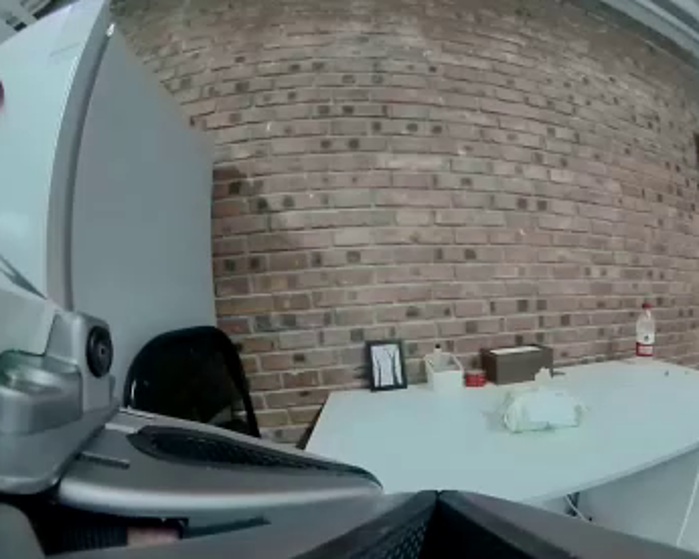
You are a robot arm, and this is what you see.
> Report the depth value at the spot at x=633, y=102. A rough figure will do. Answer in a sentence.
The camera sees the spot at x=633, y=102 at a depth of 926 mm.
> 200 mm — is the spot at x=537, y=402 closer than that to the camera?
Nope
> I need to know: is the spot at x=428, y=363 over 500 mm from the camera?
Yep
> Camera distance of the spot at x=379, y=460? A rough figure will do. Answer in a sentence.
Seen from the camera, the spot at x=379, y=460 lies at a depth of 457 mm.
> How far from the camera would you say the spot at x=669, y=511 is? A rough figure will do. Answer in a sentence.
The estimated depth of the spot at x=669, y=511 from the camera is 333 mm.
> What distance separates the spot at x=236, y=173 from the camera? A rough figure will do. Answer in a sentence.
Judging by eye, the spot at x=236, y=173 is 972 mm from the camera.
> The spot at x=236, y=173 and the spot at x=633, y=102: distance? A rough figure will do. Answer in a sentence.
In the real scene, the spot at x=236, y=173 and the spot at x=633, y=102 are separated by 1582 mm, point to point.
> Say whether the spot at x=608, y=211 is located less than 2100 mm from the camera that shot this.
Yep
